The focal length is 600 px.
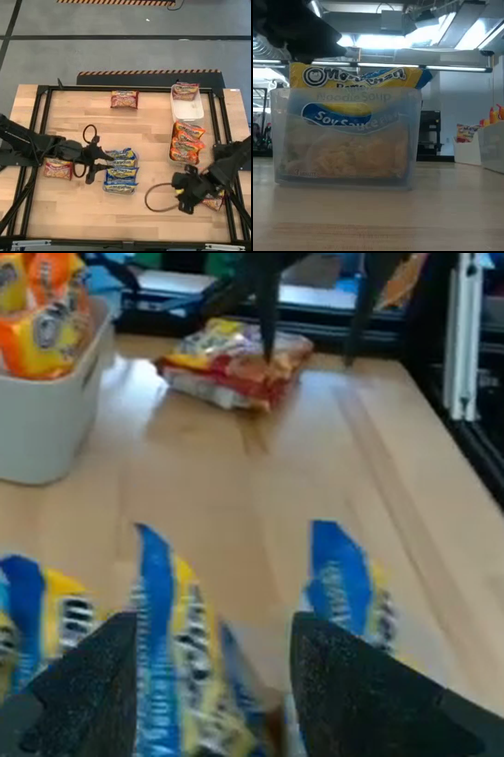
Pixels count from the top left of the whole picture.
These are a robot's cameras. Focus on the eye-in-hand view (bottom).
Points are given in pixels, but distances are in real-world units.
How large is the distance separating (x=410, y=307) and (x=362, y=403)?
0.421ft

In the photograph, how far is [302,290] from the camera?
686 mm

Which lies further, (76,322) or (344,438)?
(344,438)

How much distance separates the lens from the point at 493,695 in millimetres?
334

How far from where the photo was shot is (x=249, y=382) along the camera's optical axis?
48.5 centimetres

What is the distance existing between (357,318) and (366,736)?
12.11 inches

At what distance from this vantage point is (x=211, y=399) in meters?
0.497

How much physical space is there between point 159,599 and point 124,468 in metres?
0.224

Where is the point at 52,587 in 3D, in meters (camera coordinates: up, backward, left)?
(-0.029, -0.200, 0.070)

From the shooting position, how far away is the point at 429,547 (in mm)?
418

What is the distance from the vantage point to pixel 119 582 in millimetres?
332

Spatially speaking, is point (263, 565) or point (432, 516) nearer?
point (263, 565)

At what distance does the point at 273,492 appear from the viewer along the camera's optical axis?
42.8cm

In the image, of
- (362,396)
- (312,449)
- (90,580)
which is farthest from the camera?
(362,396)

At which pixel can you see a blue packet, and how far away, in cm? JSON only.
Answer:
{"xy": [179, 652], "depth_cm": 18.5}

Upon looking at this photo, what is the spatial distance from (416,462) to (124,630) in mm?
433

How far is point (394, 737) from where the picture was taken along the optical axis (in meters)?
0.070

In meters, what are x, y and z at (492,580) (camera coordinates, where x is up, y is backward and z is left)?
(-0.049, -0.407, -0.150)
